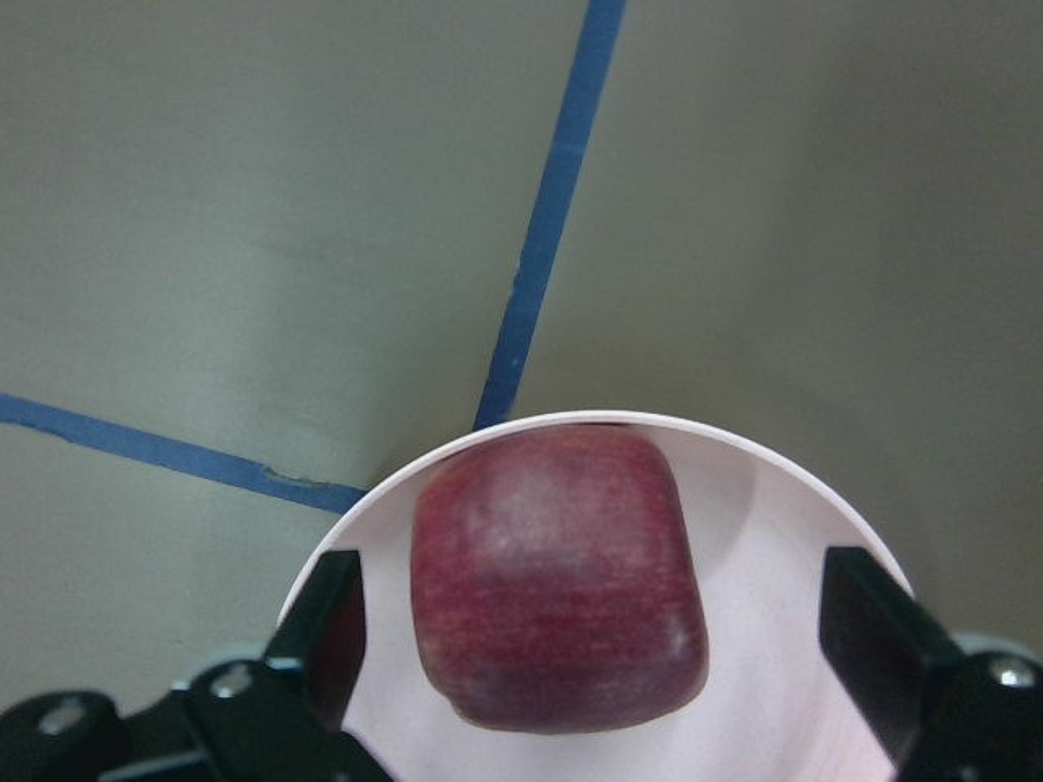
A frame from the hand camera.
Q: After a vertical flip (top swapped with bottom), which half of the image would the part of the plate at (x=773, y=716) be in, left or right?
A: Right
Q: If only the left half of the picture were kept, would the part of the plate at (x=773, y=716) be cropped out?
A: Yes
